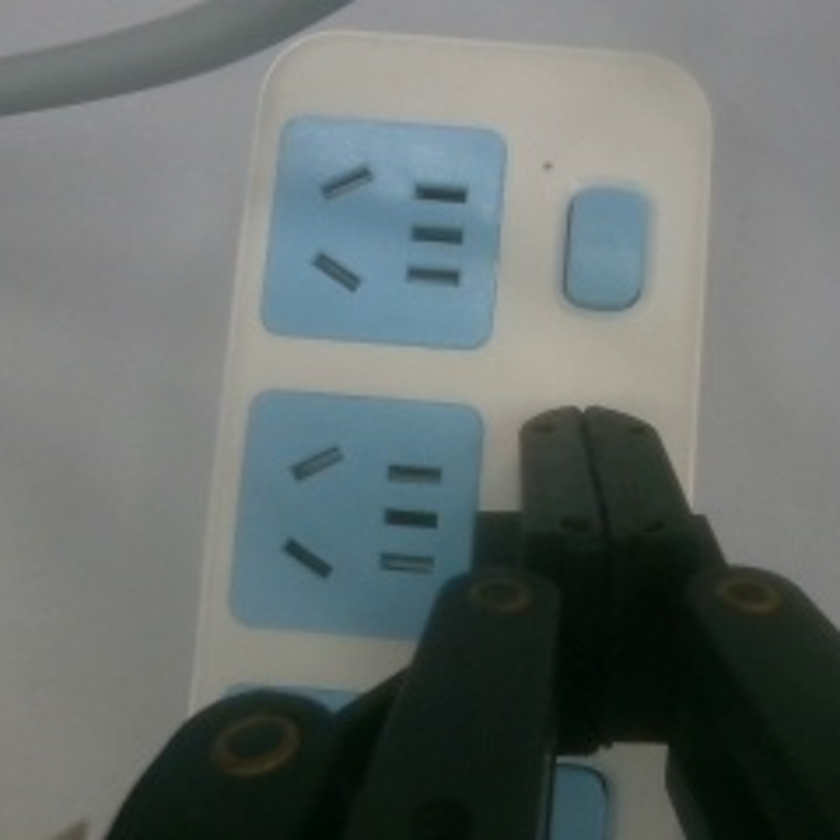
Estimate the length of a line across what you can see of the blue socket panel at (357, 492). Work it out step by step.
Real span ~ 3.3 cm
Opposite edges: (346, 630), (365, 396)
Apparent span = sqrt((365 - 346)**2 + (630 - 396)**2) = 235 px
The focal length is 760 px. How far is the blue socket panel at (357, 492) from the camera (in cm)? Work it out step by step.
Depth = focal length * real span / apparent span = 760 * 3.3 / 235 = 10.7 cm
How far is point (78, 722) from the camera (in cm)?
13.5
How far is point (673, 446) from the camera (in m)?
0.112
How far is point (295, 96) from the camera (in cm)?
11.5
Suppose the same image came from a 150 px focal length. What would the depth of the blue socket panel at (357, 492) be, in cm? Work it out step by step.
Depth = focal length * real span / apparent span = 150 * 3.3 / 235 = 2.1 cm
